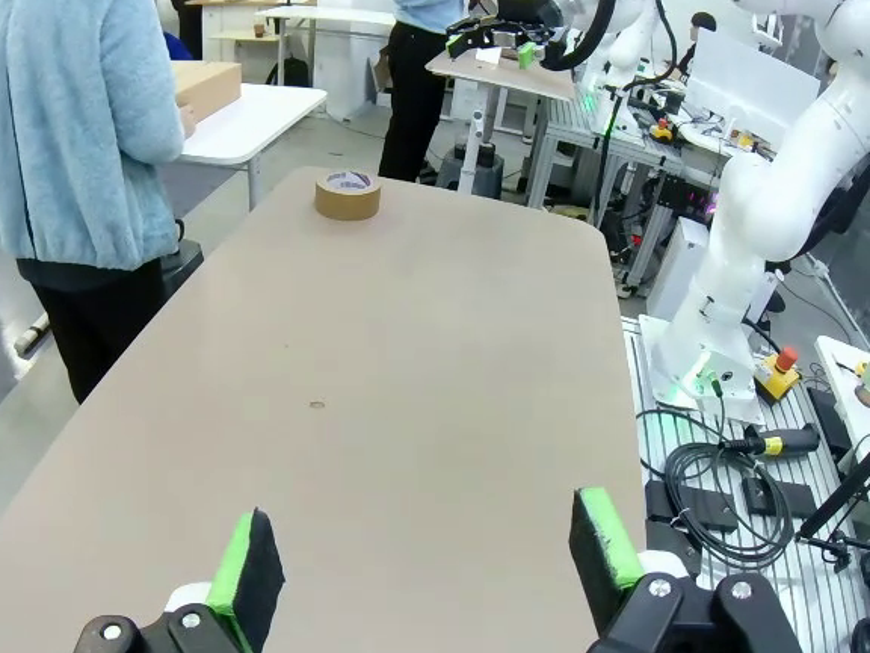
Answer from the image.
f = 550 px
> Locate the tape roll with one point.
[349, 194]
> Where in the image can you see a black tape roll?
I don't see any black tape roll in this image.
